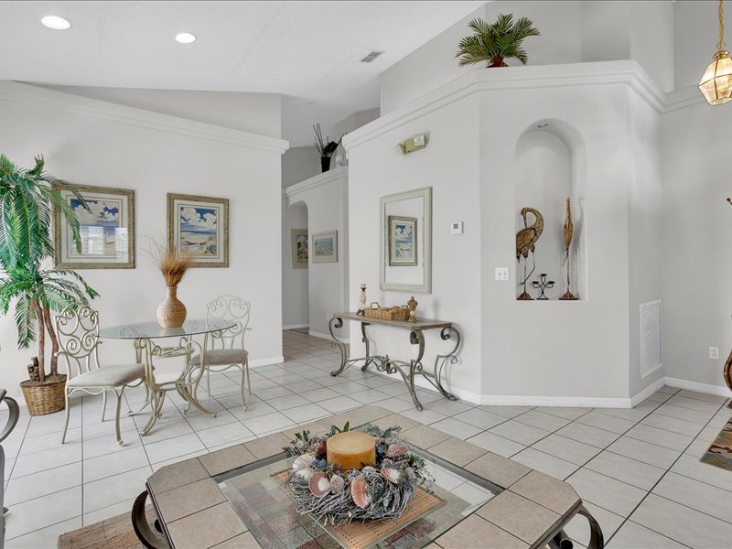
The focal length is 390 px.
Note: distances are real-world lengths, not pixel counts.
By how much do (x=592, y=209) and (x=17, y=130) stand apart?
529 cm

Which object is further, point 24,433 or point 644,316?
point 644,316

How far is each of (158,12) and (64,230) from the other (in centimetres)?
225

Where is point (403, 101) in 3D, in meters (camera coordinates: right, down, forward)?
(0.46, -2.08, 4.71)

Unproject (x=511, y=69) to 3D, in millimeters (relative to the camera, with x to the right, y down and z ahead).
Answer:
(1261, -1778, 3412)

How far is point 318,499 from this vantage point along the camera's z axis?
121 cm

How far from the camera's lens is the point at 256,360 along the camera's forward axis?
5.00 metres

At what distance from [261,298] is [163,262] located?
1792 millimetres

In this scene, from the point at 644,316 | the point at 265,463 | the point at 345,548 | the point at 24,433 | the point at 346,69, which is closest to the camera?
the point at 345,548

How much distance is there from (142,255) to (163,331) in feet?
5.20

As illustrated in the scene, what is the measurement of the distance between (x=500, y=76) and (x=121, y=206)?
13.0 ft

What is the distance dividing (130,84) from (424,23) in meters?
3.06

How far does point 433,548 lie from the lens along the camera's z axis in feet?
3.47

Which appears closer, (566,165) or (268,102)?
(566,165)

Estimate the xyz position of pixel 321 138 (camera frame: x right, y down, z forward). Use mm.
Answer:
(-851, -2607, 7527)

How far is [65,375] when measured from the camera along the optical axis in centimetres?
363

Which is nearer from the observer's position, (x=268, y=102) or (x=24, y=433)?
(x=24, y=433)

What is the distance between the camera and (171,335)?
2.89 metres

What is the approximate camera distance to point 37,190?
3.61m

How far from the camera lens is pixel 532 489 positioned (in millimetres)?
1312

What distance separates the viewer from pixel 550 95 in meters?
3.44

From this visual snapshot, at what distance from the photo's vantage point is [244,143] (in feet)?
16.0

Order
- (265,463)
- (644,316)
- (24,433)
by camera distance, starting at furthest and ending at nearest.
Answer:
1. (644,316)
2. (24,433)
3. (265,463)
